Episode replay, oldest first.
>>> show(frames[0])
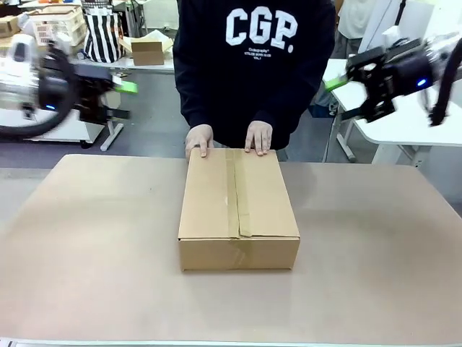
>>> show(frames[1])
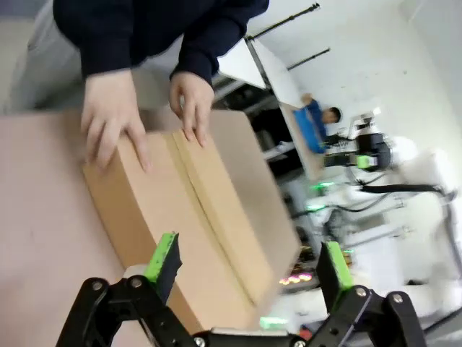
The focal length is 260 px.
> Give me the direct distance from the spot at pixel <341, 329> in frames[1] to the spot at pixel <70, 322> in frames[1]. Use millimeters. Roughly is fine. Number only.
93
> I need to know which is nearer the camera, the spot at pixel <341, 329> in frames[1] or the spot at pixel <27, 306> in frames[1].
spot at pixel <341, 329> in frames[1]
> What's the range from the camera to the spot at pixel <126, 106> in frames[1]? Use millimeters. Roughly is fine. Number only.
357
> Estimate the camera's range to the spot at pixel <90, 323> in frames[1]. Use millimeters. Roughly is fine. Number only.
73
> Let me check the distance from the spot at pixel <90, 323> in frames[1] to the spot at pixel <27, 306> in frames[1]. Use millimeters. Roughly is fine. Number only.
292
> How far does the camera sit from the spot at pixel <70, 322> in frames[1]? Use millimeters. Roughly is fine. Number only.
70
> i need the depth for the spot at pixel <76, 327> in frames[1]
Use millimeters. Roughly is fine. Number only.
69
